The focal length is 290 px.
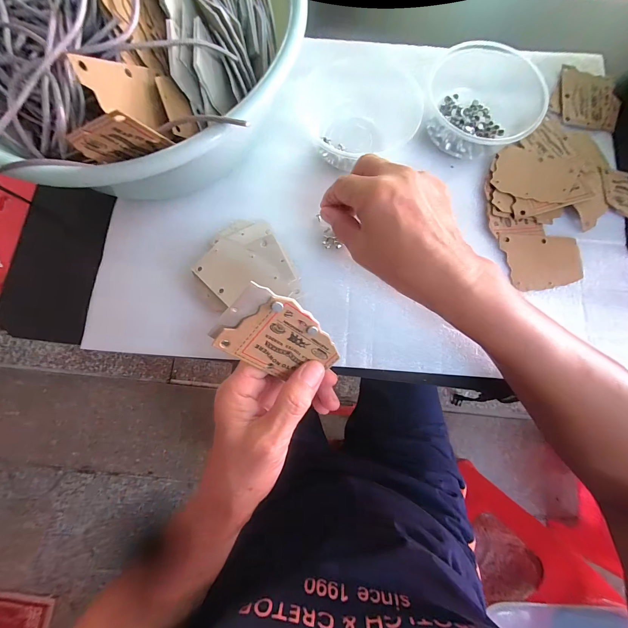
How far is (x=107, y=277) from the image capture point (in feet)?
0.919

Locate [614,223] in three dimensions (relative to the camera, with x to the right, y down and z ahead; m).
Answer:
(0.304, -0.091, 0.293)

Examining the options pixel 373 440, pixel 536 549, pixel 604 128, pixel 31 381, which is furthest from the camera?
pixel 31 381

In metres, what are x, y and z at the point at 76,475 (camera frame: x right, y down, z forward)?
(-0.772, 0.526, 0.942)

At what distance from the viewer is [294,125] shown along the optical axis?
29.7 centimetres

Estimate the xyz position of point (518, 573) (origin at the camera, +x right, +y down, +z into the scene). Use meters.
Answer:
(0.626, 0.795, 0.889)

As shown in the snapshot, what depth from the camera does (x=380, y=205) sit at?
0.634 feet

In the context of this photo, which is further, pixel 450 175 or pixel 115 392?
pixel 115 392

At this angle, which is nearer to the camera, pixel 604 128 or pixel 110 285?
pixel 110 285

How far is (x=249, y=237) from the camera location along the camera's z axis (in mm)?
282

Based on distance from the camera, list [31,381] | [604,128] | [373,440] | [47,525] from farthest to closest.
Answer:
[31,381], [47,525], [373,440], [604,128]

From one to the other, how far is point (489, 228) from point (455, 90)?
0.160 m

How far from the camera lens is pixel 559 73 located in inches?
12.99

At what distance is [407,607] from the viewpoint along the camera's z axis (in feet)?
0.726

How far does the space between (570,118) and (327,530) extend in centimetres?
53.1

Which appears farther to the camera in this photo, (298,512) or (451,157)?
(298,512)

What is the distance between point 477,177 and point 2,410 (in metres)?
1.506

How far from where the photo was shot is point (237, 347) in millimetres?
192

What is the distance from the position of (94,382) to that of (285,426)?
3.669ft

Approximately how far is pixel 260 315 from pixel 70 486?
119.7 cm

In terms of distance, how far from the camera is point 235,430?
19.5cm

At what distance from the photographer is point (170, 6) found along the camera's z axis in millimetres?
232

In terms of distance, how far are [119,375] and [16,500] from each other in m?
0.481
